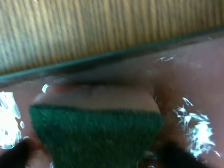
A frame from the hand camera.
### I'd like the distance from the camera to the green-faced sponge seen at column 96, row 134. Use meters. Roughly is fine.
roughly 0.07 meters

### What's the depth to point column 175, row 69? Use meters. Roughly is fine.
roughly 0.09 meters

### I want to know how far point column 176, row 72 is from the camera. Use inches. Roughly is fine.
roughly 3 inches

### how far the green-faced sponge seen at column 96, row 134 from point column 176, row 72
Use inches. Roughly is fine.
roughly 2 inches

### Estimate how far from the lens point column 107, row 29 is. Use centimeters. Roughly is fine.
roughly 9 centimeters

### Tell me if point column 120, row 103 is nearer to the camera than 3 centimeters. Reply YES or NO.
NO

